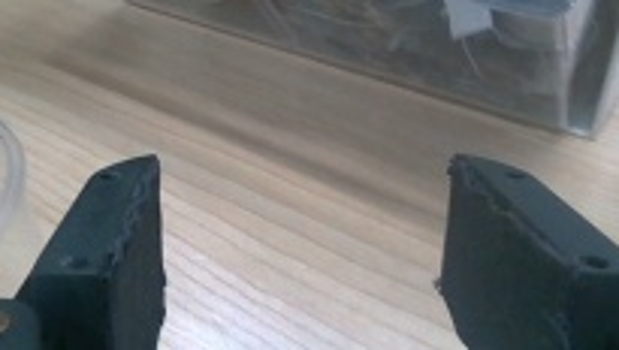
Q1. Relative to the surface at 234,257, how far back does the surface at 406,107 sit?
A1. From the viewpoint, the surface at 406,107 is farther than the surface at 234,257 by approximately 4.9 centimeters.

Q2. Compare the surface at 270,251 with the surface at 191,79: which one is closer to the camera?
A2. Between the surface at 270,251 and the surface at 191,79, the one that comes first in depth is the surface at 270,251.

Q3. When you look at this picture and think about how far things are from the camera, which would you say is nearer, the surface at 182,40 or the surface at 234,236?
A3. Out of the surface at 182,40 and the surface at 234,236, closest to the camera is the surface at 234,236.

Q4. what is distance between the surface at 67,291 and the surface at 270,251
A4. The surface at 270,251 lies at a distance from the surface at 67,291 of about 16.2 centimeters.

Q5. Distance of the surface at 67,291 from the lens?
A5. The surface at 67,291 has a depth from the camera of 6.9 centimeters.

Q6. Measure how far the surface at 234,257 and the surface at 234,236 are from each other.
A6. Between the surface at 234,257 and the surface at 234,236, the distance is 1.0 centimeters.

